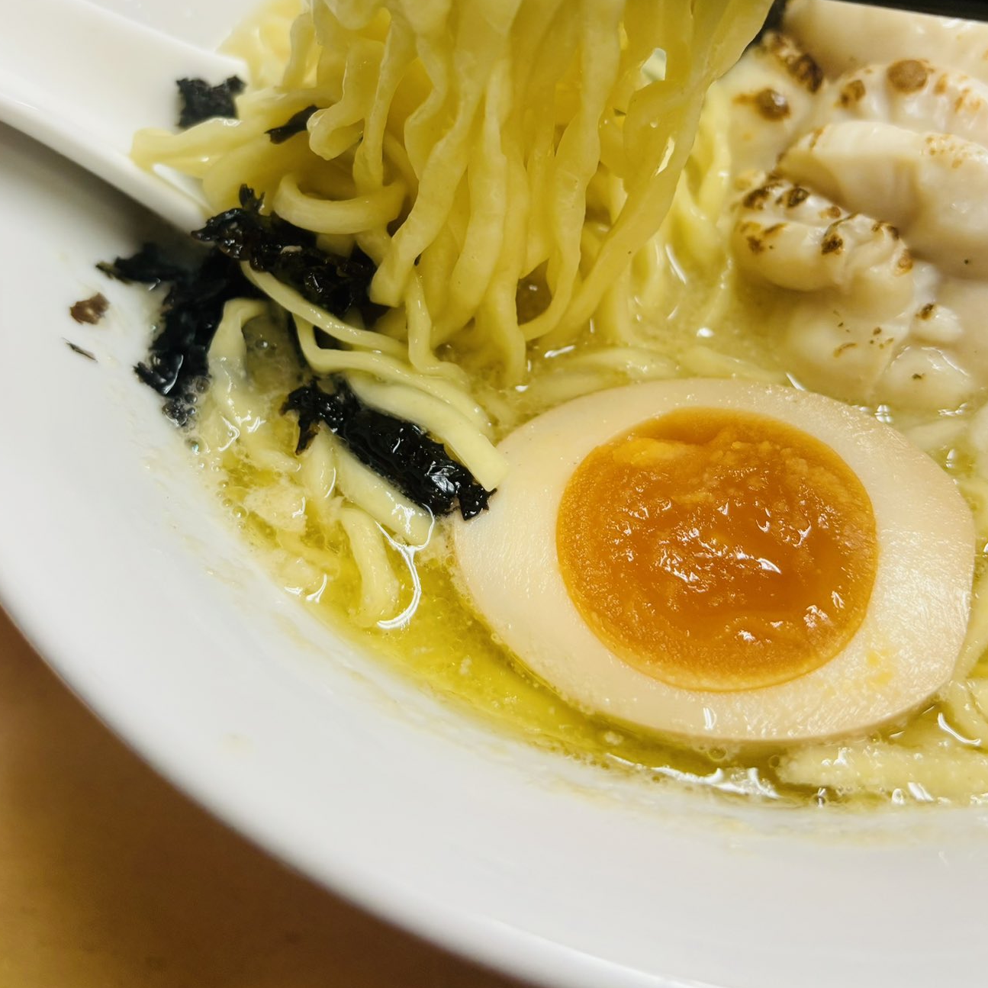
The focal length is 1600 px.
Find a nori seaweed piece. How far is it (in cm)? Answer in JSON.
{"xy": [389, 448], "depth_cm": 18.0}
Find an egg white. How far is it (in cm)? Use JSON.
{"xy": [769, 712], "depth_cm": 16.0}
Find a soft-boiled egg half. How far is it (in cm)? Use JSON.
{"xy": [722, 561], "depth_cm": 16.7}
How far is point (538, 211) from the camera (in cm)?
18.3
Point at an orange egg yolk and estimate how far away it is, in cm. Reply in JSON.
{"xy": [719, 549], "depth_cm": 16.7}
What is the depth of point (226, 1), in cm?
21.7
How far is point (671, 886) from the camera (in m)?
0.13
